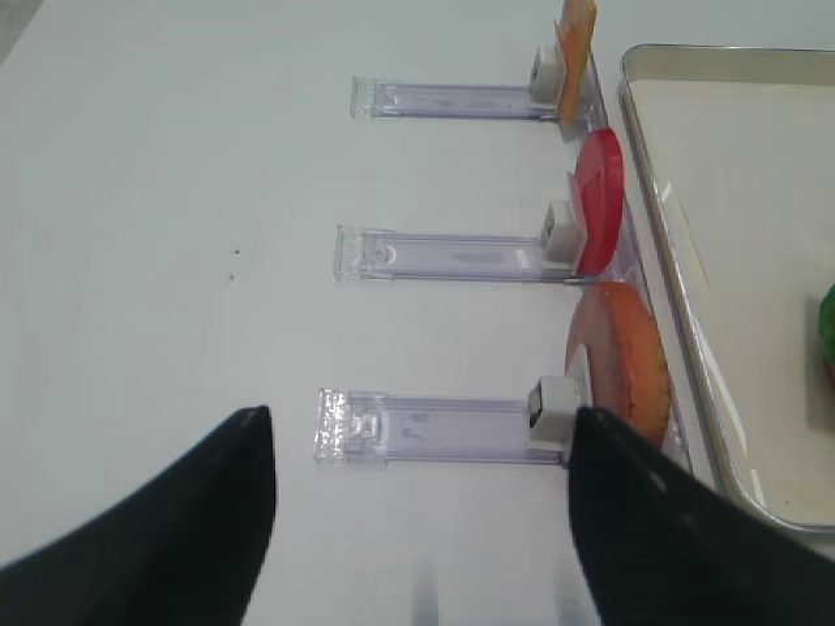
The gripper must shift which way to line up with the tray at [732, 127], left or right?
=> right
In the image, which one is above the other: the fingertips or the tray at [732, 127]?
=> the tray at [732, 127]
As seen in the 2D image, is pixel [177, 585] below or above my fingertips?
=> below
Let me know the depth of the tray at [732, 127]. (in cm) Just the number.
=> 47.2
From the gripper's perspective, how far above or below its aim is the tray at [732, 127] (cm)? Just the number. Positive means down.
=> -0.6
